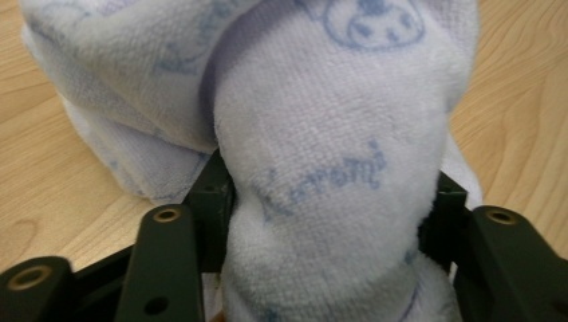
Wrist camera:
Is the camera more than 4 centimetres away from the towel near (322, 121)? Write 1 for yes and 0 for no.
1
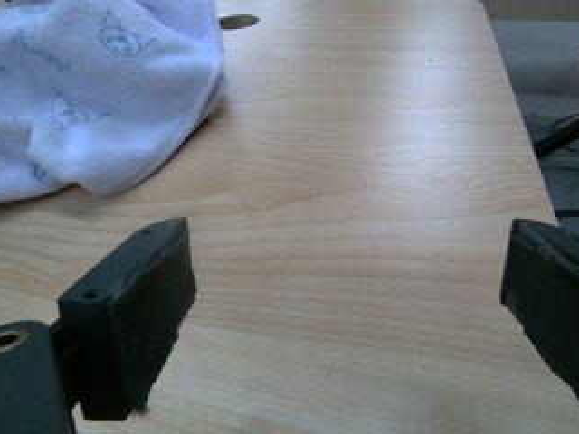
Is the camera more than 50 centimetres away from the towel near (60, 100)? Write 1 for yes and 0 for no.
0
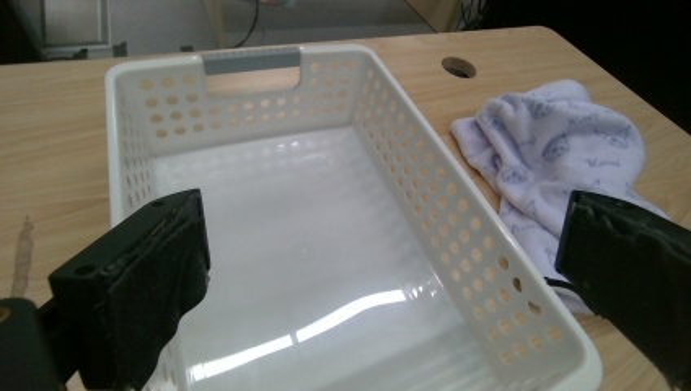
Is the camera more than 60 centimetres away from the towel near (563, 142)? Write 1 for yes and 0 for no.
0
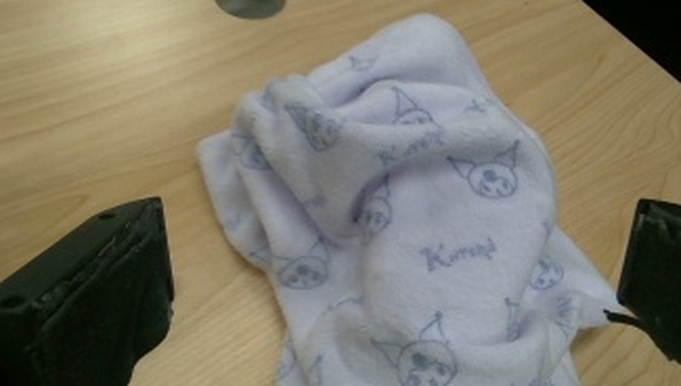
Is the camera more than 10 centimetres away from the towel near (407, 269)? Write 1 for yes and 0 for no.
1
